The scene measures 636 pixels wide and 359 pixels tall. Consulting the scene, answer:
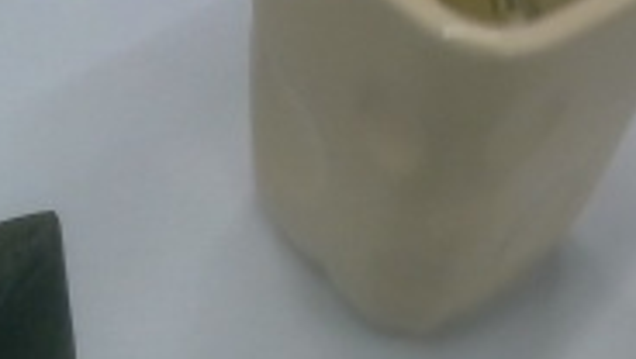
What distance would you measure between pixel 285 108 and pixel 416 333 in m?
0.076

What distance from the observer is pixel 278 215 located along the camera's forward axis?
0.218m

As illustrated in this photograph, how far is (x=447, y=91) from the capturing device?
13.8 centimetres

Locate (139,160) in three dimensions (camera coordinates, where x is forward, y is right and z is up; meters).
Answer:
(0.246, -0.058, 0.006)

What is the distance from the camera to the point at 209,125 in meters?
0.259

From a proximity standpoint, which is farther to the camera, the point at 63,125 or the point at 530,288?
the point at 63,125

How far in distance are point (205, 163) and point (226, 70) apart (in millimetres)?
46

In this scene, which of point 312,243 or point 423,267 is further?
point 312,243

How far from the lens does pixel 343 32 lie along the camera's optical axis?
5.99 inches

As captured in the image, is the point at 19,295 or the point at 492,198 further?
the point at 492,198

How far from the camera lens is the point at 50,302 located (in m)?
0.087

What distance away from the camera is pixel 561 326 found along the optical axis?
0.712 ft

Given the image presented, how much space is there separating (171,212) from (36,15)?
0.111 m

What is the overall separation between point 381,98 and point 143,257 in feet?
0.339

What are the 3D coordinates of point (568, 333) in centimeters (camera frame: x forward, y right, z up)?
(21.6, 7.3, -4.5)

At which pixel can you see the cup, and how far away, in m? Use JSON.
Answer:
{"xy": [457, 77], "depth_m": 0.135}

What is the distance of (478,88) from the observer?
0.135 m

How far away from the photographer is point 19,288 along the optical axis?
0.261 feet
